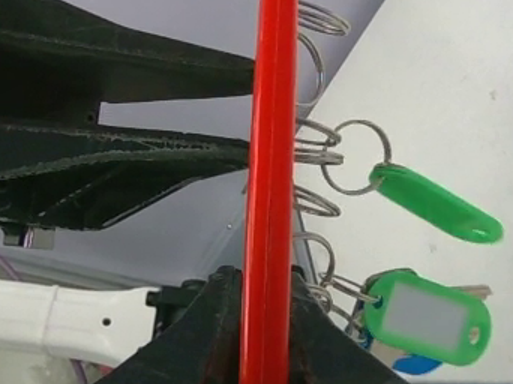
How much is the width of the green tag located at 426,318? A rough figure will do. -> around 2 cm
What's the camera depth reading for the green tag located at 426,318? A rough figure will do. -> around 18 cm
